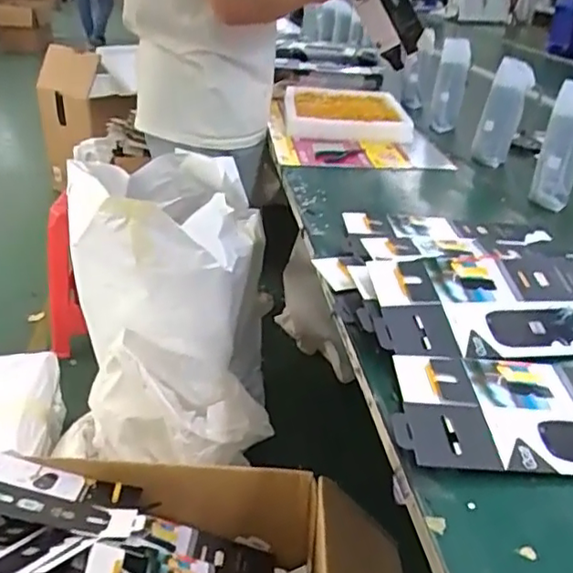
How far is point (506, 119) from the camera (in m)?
1.260
